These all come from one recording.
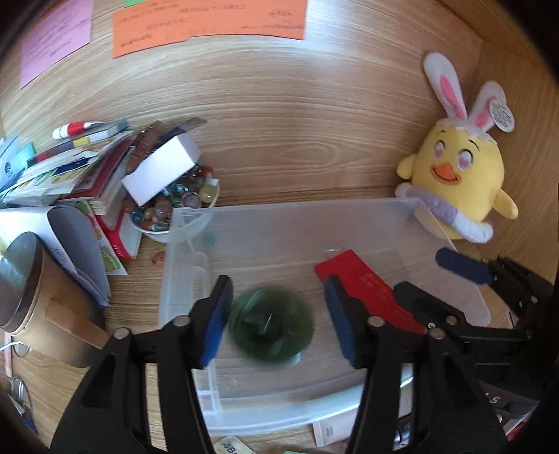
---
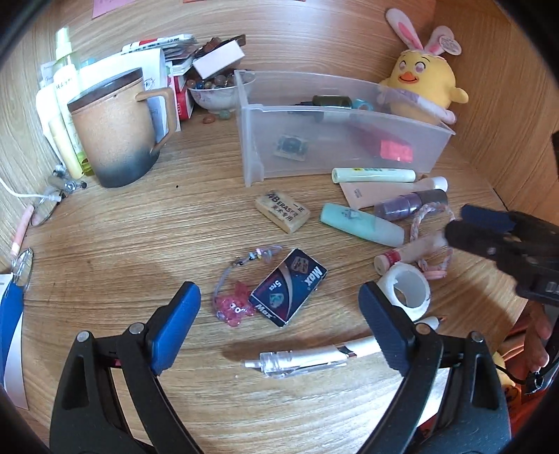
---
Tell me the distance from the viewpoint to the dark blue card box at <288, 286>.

About 0.127 m

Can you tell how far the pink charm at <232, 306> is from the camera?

About 0.121 m

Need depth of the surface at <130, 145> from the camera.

About 0.164 m

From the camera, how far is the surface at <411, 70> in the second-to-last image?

About 0.195 m

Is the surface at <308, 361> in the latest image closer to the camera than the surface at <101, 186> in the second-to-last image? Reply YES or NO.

YES

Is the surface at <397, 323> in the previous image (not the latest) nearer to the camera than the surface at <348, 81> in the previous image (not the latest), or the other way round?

The surface at <397, 323> in the previous image (not the latest)

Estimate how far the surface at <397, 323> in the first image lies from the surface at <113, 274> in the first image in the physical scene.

About 0.308 m

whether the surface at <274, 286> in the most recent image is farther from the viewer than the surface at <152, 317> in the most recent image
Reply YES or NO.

YES

